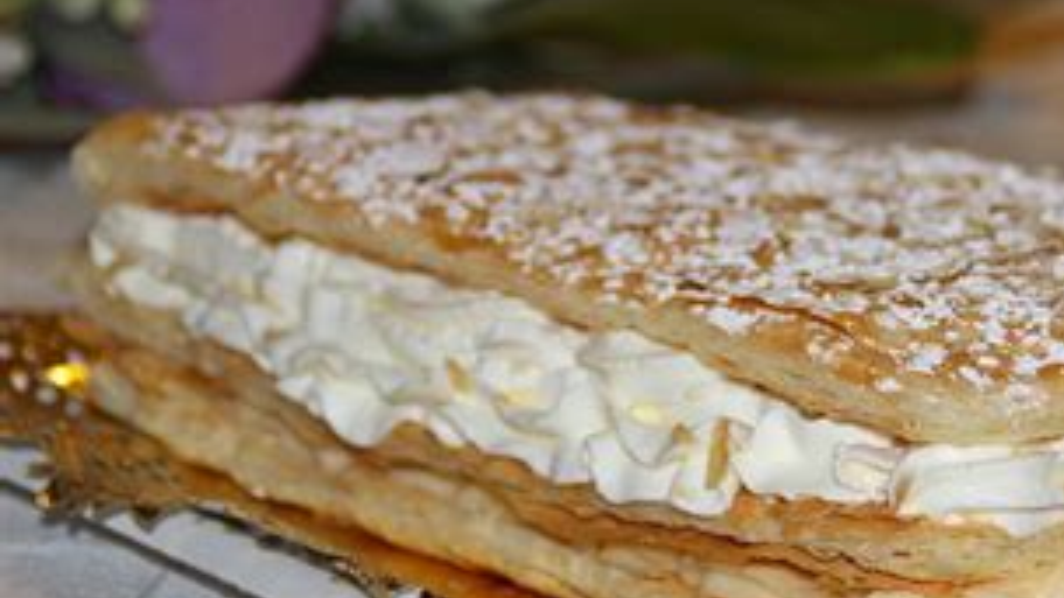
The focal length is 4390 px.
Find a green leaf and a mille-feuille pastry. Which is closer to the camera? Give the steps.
Green leaf: pixel (698, 19), depth ≈ 93.8 cm
Mille-feuille pastry: pixel (845, 410), depth ≈ 62.5 cm
Depths: 62.5 < 93.8
Closer: mille-feuille pastry
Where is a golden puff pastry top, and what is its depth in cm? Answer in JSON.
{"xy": [834, 264], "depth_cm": 66.4}
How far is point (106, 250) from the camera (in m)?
0.762
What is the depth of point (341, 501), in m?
0.707
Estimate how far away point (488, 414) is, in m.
0.691
